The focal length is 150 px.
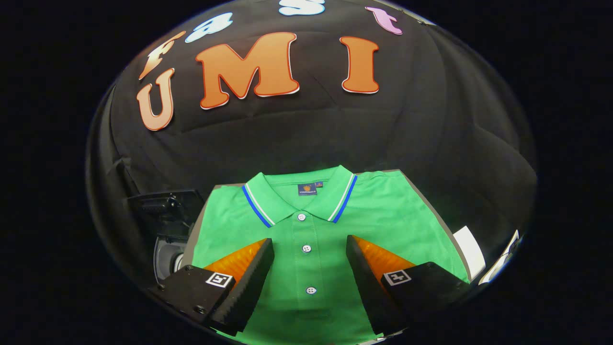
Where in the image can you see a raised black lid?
[165,203]

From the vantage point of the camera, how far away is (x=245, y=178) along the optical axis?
679 mm

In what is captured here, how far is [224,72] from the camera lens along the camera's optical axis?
0.37 m

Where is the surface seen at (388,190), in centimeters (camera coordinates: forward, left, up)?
(21.4, -11.9, -2.7)

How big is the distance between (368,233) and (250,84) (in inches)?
23.74

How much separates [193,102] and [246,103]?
251 millimetres

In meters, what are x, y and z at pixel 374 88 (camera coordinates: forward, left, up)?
(0.494, -0.260, 0.407)

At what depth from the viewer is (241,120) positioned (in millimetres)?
517

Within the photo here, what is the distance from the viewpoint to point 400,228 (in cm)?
15.9

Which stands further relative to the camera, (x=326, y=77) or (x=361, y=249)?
(x=326, y=77)

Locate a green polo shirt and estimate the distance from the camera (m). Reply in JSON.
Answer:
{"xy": [383, 211], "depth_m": 0.187}

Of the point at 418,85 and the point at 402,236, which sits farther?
the point at 418,85

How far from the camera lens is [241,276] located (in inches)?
2.90

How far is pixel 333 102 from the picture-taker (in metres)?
0.53

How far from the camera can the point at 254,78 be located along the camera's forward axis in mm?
421

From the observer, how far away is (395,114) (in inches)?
22.65

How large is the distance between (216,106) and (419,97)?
3.014ft

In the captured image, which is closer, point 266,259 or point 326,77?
point 266,259

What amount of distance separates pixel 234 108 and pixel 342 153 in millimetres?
503
